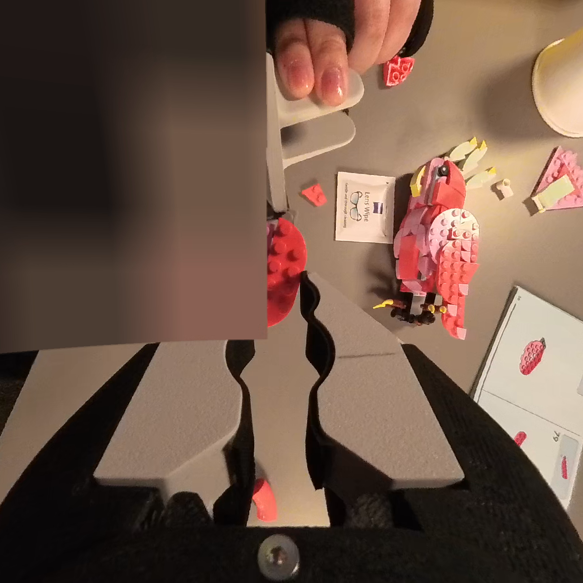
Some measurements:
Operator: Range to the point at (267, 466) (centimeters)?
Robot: 27.8 cm.
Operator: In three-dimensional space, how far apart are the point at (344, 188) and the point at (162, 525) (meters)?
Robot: 0.275 m.
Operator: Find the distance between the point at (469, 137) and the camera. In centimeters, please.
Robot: 32.5 cm.
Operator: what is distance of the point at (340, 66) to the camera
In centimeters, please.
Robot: 15.9 cm.
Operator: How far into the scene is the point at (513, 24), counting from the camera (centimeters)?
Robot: 33.8 cm.
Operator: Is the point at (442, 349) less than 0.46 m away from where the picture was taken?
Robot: Yes.
